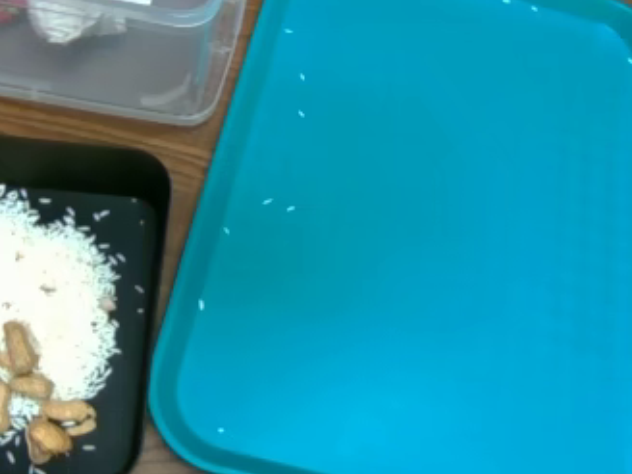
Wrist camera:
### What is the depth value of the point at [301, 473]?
33 centimetres

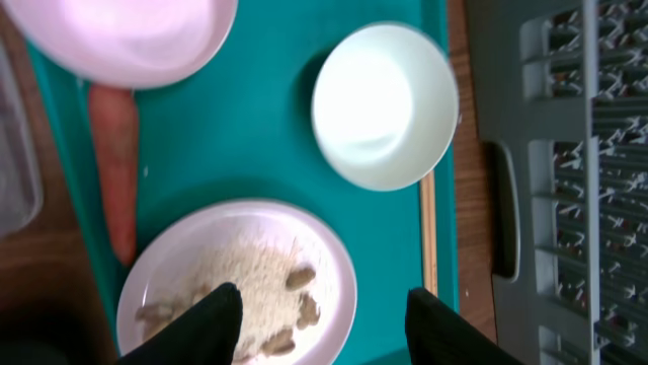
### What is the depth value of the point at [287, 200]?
28 centimetres

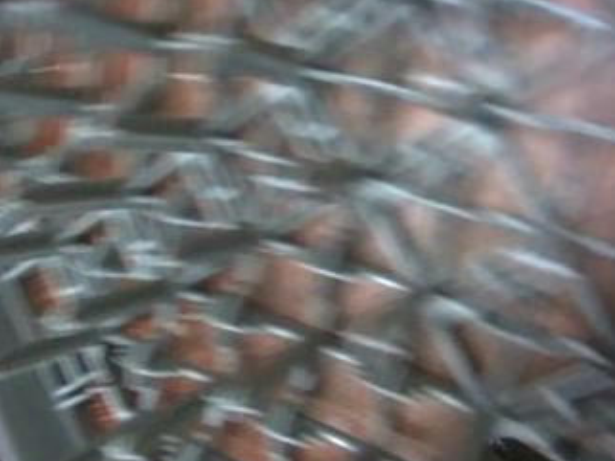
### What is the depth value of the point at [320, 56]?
27 centimetres

